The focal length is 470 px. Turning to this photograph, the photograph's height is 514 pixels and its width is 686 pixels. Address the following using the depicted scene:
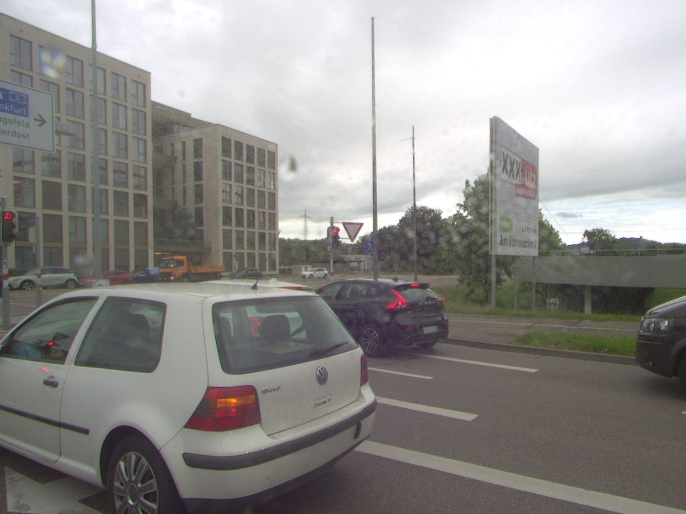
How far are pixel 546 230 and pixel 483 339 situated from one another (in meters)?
35.6

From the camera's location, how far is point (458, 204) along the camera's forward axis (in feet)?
108

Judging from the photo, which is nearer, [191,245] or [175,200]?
[191,245]

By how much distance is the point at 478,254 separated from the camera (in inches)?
1194

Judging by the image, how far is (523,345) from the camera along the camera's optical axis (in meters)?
9.42

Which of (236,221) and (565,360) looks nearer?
(565,360)

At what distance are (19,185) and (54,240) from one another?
8.48m

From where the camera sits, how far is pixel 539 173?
18626 millimetres

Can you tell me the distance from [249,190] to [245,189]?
1.00 metres

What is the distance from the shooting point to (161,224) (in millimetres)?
72497

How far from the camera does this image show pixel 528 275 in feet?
81.1

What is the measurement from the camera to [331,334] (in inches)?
142

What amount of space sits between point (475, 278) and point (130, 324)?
2954 centimetres

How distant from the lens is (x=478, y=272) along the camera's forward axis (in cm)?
3057

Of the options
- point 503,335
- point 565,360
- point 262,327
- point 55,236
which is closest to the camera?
point 262,327

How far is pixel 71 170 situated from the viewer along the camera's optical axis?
186 feet

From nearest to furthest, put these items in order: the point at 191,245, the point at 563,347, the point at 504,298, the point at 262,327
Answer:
the point at 262,327, the point at 563,347, the point at 504,298, the point at 191,245

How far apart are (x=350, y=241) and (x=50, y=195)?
163ft

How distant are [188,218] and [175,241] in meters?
4.72

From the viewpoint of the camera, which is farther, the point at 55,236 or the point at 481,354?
the point at 55,236

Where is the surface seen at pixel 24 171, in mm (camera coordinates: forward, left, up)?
(52378, 33651, 8689)

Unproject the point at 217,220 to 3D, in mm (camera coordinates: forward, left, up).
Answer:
(75664, 19575, 5569)

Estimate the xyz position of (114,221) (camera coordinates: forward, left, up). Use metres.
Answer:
(60.58, 28.32, 4.12)
